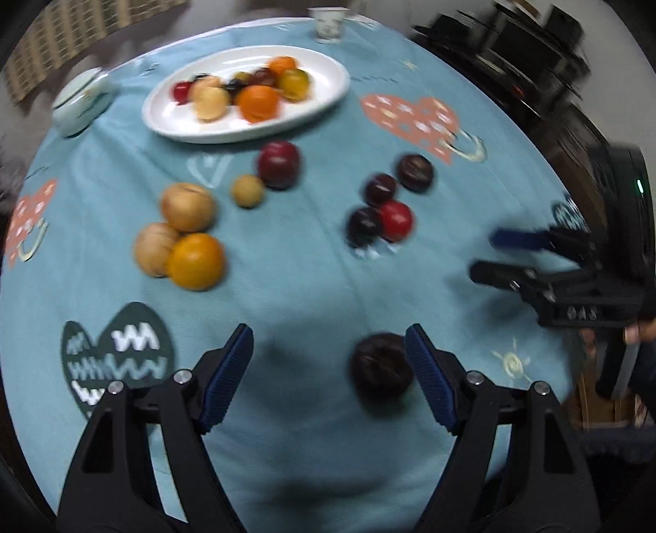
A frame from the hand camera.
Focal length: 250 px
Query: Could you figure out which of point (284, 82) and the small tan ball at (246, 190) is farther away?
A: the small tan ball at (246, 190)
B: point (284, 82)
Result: B
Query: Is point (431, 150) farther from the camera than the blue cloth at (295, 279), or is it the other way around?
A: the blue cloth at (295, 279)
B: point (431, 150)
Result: B
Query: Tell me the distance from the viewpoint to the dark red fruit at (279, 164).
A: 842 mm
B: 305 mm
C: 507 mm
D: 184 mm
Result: D
